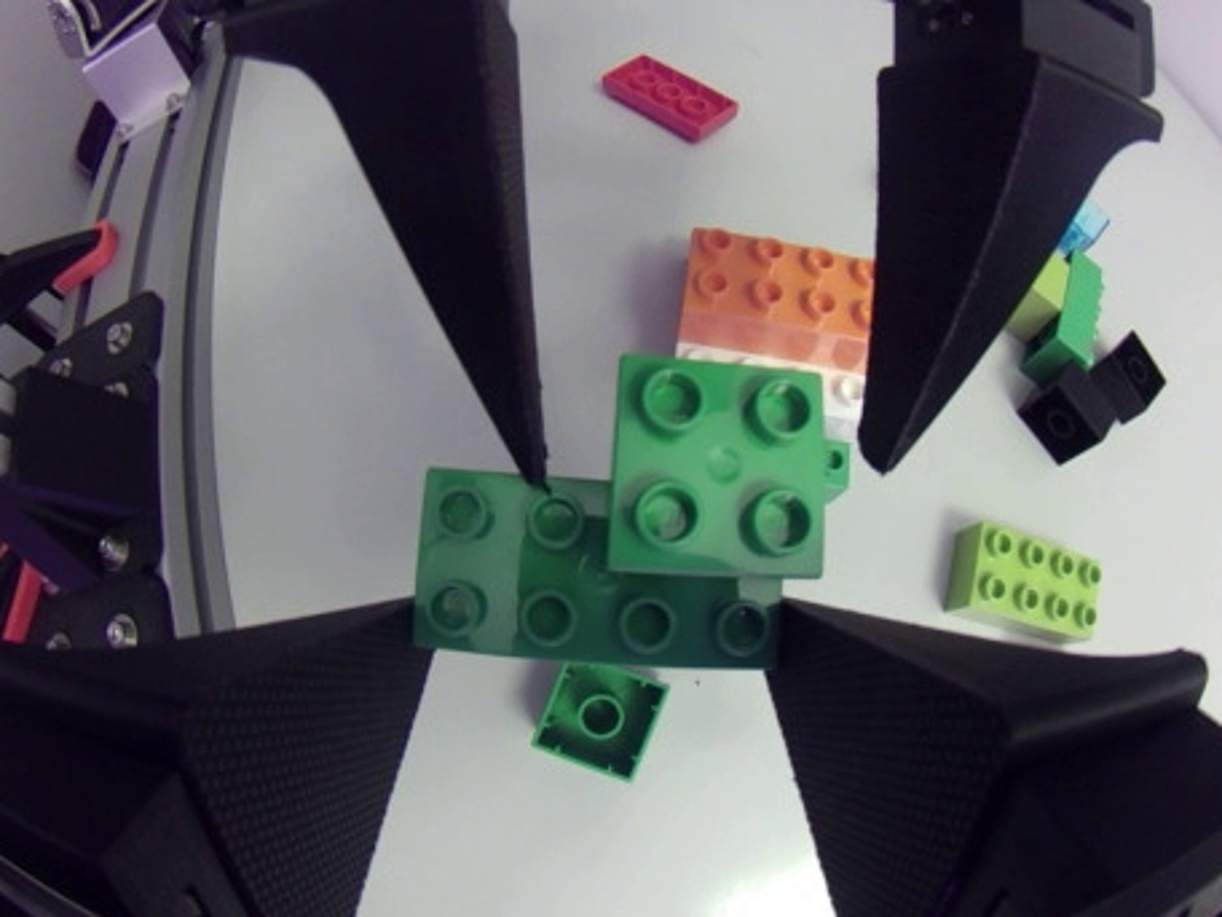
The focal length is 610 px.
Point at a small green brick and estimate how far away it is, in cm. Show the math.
Pixel: (716, 443)
Opposite edges: (615, 463), (824, 476)
Apparent size = sqrt((824 - 615)^2 + (476 - 463)^2) = 209 px
Actual size: about 3.3 cm
Distance = focal length * actual size / apparent size = 610 * 3.3 / 209 = 9.6 cm
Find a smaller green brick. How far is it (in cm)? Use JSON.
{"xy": [1025, 585], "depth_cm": 17.1}
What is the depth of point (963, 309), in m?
0.079
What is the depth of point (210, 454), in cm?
21.2
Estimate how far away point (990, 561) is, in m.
0.177
